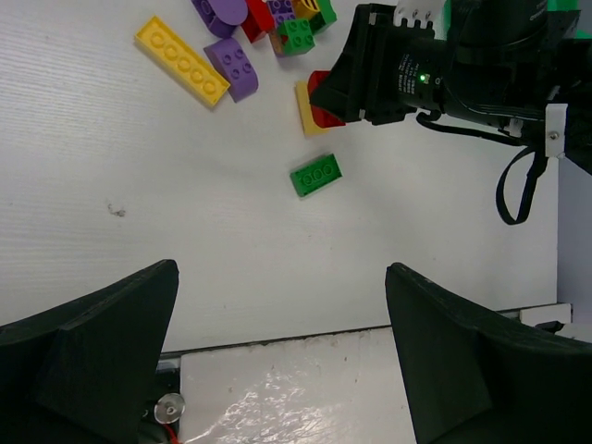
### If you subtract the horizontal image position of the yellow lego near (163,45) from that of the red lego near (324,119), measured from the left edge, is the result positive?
yes

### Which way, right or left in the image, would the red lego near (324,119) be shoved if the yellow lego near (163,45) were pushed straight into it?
right

